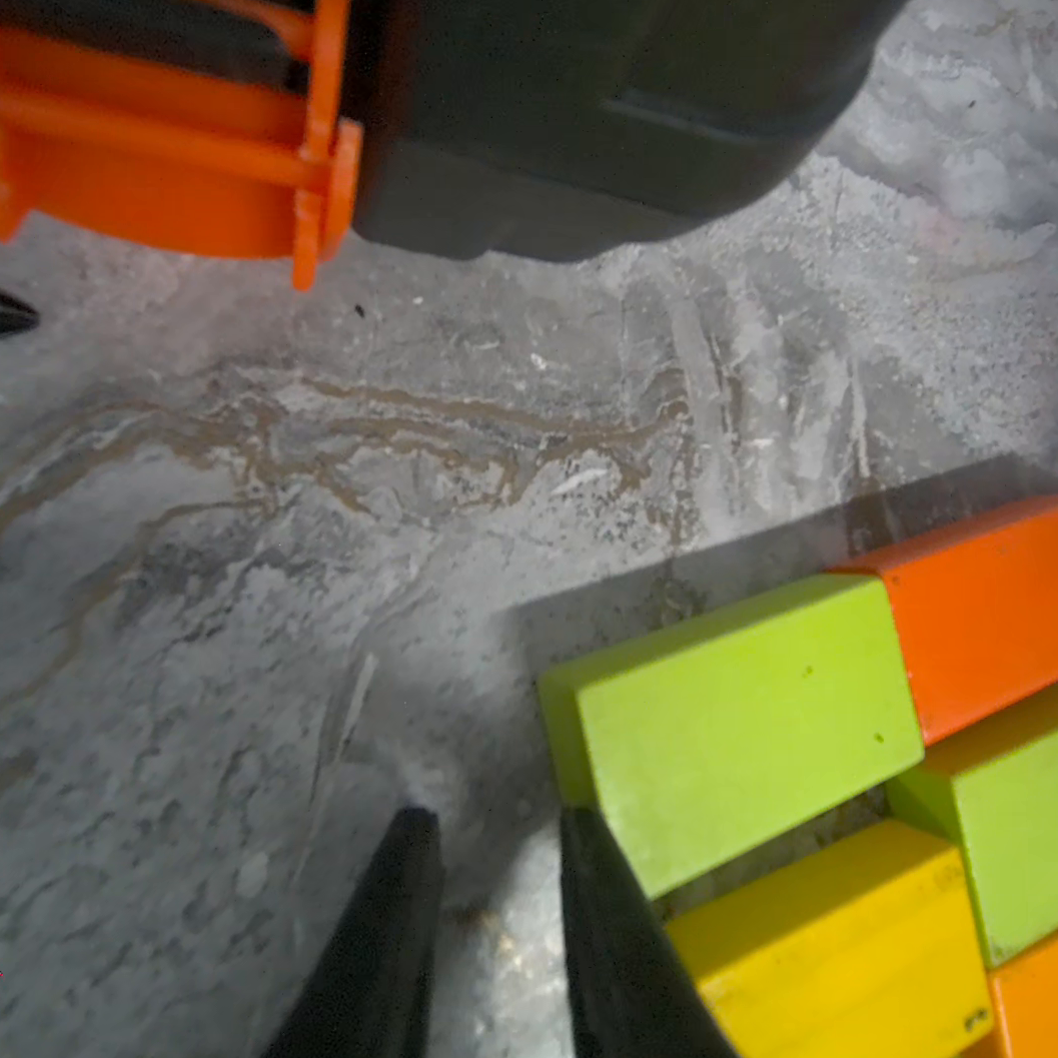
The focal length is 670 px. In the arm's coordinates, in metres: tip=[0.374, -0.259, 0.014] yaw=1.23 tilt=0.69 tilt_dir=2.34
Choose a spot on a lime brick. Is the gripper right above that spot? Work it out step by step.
Lime brick: pixel (741, 723)
Where the gripper would land: (493, 839)
Gap right in the picture: about 0.034 m
Gap up in the picture: about 0.015 m
Picture right, in the arm's axes = (cos(yaw), sin(yaw)) = (cos(1.23), sin(1.23)) = (0.334, 0.942)
Picture up, in the arm's axes = (-sin(yaw), cos(yaw)) = (-0.942, 0.334)
Move = gap right * picture right + gap up * picture up = 0.034 * (0.334, 0.942) + 0.015 * (-0.942, 0.334) = (-0.003, 0.037) m
Target = tip + move = (0.374, -0.259) + (-0.003, 0.037) = (0.371, -0.222) m
Length of the move = sqrt((-0.003)^2 + 0.037^2) = 0.037 m
Lined up (within 0.02 m)? 0.037 >= 0.02, so no
